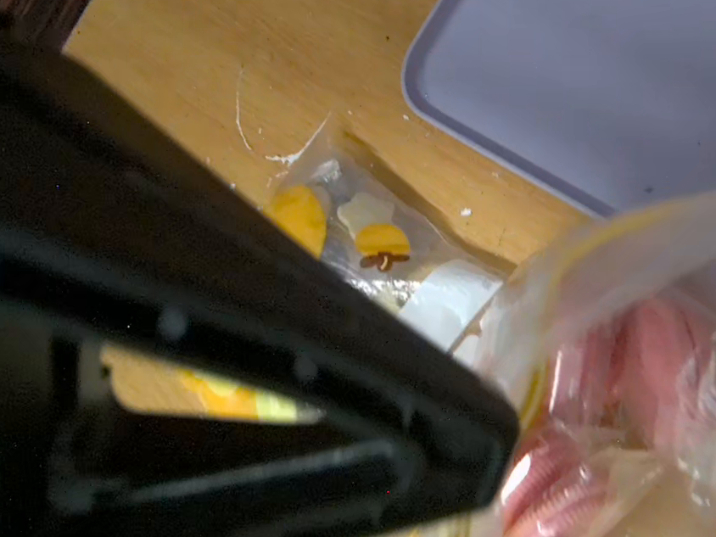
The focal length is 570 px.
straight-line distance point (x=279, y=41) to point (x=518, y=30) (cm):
18.4
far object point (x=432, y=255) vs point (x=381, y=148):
point (x=381, y=148)
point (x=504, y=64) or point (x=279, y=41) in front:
point (x=504, y=64)
